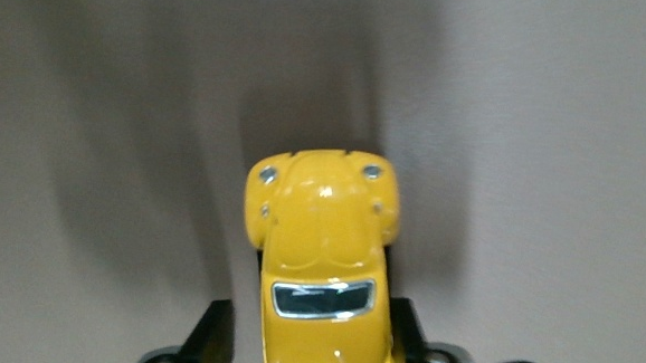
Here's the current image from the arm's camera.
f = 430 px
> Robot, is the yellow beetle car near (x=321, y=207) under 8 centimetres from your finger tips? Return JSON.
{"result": true}
